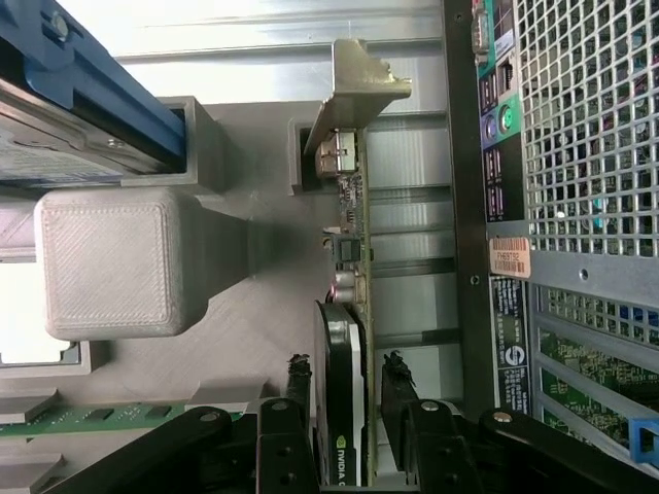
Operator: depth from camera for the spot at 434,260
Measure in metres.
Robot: 0.22 metres
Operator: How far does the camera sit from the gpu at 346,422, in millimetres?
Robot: 143 millimetres
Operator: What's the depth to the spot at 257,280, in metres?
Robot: 0.22 metres
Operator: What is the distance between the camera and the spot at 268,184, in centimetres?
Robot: 21 centimetres
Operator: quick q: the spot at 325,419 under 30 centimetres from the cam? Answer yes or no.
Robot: Yes
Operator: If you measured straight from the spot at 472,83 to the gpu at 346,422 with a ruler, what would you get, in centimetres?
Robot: 17 centimetres
